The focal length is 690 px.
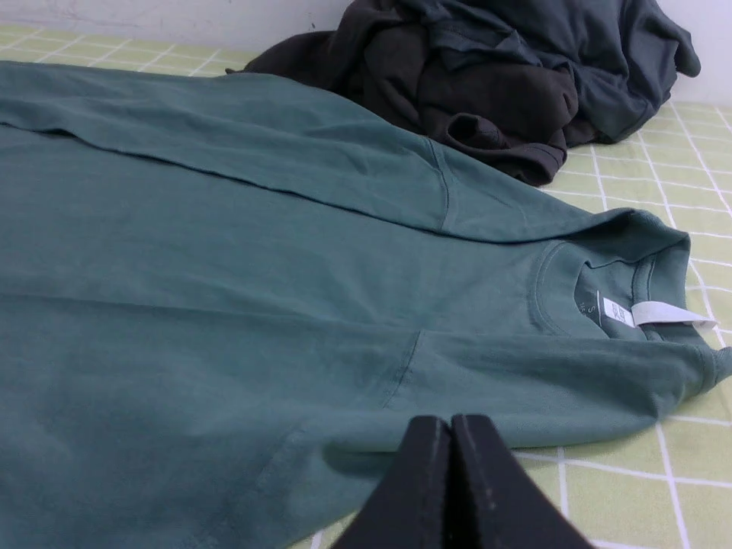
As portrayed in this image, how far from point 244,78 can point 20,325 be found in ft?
1.143

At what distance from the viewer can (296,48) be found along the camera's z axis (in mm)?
667

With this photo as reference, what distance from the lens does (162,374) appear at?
1.131 feet

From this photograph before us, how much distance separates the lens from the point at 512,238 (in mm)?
465

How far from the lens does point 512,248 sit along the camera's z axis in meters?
0.459

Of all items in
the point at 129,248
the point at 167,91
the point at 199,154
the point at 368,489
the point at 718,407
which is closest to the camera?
the point at 368,489

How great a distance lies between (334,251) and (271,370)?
122 millimetres

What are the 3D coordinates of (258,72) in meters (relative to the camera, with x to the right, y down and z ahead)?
(-0.100, -0.190, 0.667)

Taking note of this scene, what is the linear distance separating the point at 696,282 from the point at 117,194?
39.4 centimetres

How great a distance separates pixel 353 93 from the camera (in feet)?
2.143

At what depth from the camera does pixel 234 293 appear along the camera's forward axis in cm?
40.2

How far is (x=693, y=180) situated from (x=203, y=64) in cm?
48.0

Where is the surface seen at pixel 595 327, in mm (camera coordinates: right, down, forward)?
(130, 30, 382)

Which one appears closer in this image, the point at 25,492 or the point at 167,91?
the point at 25,492

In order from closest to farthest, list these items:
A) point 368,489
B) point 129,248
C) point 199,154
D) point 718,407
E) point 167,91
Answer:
1. point 368,489
2. point 718,407
3. point 129,248
4. point 199,154
5. point 167,91

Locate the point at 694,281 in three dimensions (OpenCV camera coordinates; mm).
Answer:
(215, 5, 437)

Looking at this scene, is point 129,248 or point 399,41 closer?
point 129,248

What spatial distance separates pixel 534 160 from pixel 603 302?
0.526 feet

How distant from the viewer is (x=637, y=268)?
0.444 meters

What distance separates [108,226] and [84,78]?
24.7 cm

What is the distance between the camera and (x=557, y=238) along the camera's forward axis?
46.7 centimetres

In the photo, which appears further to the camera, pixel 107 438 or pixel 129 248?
pixel 129 248

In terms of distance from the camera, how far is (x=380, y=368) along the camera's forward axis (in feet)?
1.149
